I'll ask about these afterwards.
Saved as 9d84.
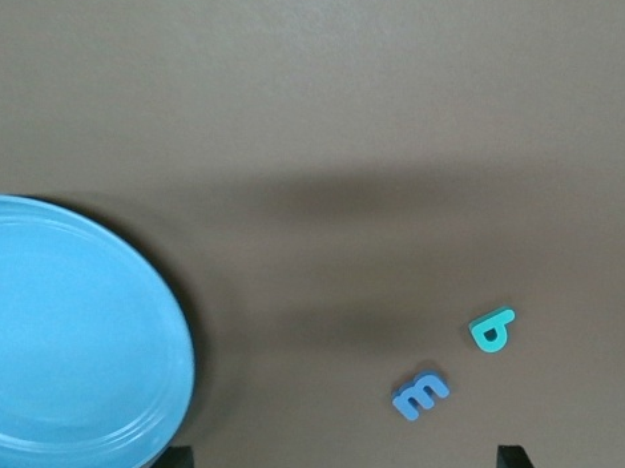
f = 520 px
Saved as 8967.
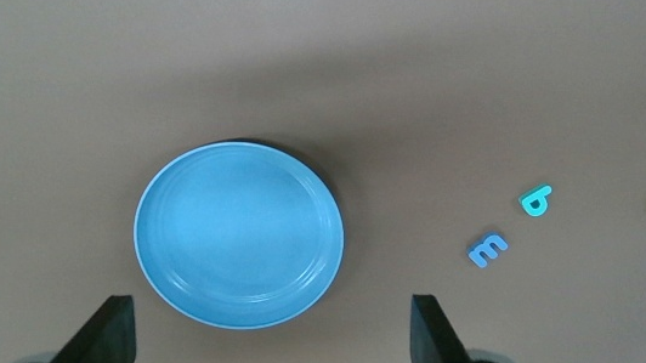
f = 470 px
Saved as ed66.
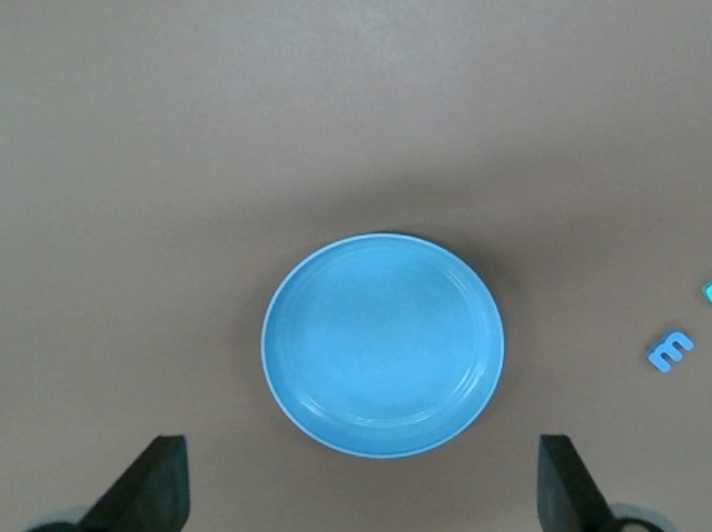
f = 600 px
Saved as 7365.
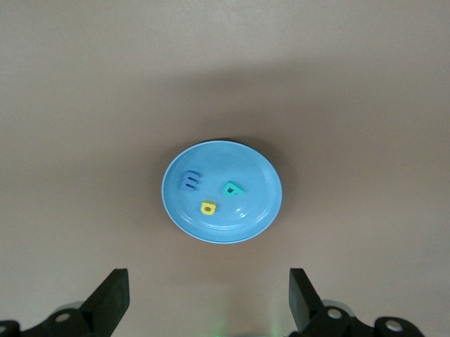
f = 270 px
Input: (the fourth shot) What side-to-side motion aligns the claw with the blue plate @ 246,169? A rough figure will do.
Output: Right: 4 centimeters
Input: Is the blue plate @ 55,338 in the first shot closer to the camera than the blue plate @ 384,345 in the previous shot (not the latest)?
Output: Yes
